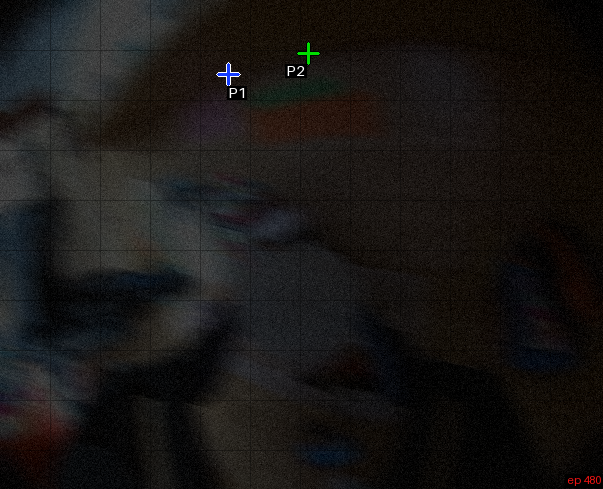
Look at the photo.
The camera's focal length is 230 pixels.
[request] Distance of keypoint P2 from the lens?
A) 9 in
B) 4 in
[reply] A) 9 in
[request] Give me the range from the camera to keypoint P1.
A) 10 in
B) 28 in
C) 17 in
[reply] A) 10 in
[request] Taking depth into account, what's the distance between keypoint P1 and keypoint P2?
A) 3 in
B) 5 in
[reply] B) 5 in
